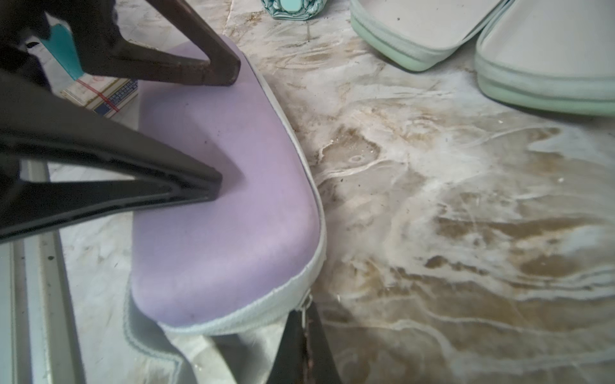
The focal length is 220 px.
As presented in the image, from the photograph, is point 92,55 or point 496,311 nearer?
point 496,311

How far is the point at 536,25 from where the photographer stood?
0.14 m

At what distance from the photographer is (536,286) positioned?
0.293 feet

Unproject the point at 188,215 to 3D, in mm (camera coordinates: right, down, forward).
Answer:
(-43, 9, 81)

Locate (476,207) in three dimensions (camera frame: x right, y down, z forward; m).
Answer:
(0.087, 0.008, 0.108)

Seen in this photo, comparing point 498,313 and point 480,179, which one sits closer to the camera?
point 498,313

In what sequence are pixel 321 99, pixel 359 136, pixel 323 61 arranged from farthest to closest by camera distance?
pixel 323 61, pixel 321 99, pixel 359 136

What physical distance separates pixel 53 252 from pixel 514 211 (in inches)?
11.25

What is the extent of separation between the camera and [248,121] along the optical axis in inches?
4.09

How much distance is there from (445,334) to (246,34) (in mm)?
285

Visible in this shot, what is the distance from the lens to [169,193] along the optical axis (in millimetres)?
75

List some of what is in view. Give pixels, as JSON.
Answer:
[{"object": "zip slider", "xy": [306, 300]}]

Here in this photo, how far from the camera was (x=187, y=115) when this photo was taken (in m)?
0.11

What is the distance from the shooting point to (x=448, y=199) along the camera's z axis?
11.2 centimetres

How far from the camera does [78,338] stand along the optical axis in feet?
0.39

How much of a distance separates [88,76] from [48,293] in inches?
7.68

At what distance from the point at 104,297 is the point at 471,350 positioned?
0.609 feet

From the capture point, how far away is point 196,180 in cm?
7.5
